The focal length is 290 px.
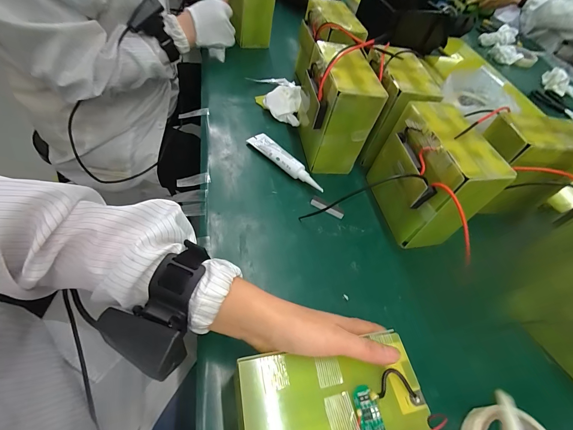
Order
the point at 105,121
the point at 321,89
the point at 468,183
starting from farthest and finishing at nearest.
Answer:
the point at 105,121 → the point at 321,89 → the point at 468,183

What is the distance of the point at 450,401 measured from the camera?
305 mm

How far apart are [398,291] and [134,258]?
30.8 centimetres

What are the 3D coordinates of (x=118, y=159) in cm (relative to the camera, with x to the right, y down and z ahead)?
(-40.2, -13.3, 69.0)

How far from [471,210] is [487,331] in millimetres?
146

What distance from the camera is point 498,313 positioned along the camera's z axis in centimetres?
35.6

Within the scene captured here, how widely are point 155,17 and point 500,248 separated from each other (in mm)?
704

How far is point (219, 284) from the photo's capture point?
0.23 metres

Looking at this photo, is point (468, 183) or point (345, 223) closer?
point (468, 183)

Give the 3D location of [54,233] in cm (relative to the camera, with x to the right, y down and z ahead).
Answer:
(-17.8, 1.4, 22.2)

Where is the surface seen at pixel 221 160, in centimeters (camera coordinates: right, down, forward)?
(-10.3, -8.6, 46.0)

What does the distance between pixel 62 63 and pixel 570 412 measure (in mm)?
823

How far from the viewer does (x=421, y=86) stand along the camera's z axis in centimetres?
41.9

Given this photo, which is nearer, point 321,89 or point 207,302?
point 207,302

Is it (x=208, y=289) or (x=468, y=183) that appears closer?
(x=208, y=289)

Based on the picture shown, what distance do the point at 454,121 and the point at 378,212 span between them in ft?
0.52

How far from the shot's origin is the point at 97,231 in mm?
224

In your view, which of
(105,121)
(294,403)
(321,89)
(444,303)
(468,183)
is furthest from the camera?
(105,121)

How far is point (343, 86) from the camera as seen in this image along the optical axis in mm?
375

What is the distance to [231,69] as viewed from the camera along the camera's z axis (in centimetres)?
67.7

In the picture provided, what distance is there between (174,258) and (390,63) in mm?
414

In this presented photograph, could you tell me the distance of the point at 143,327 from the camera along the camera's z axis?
0.745 ft

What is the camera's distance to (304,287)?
35.6cm
